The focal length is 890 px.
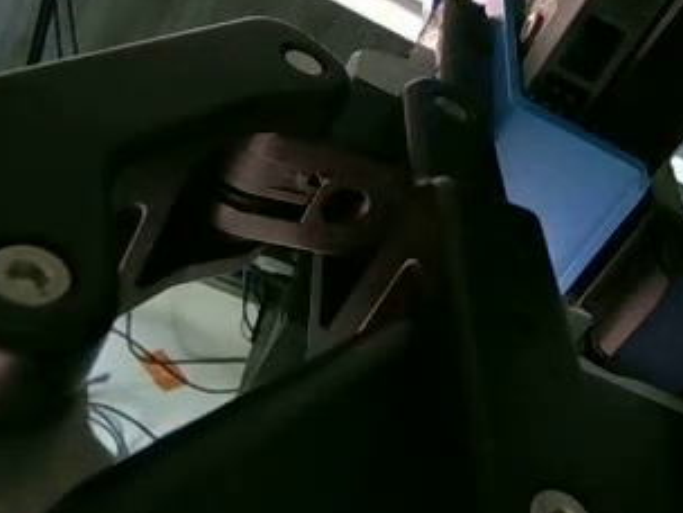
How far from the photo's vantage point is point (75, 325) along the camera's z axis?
0.073 m

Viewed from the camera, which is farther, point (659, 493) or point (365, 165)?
point (365, 165)

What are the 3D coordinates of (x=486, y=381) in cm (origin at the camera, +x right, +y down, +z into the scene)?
(1.2, 1.0, 7.5)

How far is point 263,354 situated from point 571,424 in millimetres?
1245

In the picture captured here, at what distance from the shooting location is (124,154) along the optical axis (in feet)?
0.291

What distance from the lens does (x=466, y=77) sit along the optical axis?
126 mm

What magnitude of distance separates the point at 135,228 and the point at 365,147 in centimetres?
3.0

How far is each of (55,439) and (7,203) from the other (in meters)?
0.020

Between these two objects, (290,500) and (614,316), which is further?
(614,316)

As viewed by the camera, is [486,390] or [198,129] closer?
[486,390]

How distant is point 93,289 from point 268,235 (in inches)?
1.72

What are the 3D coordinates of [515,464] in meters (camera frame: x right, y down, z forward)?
(0.014, 0.016, 0.070)

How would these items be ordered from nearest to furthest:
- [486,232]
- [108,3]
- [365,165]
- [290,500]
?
[290,500] < [486,232] < [365,165] < [108,3]

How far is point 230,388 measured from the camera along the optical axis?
162.7 centimetres

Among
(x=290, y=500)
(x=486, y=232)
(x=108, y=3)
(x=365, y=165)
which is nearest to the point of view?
(x=290, y=500)

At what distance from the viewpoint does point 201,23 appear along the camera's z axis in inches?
53.99

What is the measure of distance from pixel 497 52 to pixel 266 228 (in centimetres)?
4.7

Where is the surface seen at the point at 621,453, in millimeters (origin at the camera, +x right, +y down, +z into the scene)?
(26, 18, 81)

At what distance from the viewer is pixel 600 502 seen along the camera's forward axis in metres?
0.070

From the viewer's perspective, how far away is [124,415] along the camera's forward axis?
1706 millimetres

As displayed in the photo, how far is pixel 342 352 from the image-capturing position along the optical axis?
0.082m

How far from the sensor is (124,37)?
1.405m

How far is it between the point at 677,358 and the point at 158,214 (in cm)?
6.4
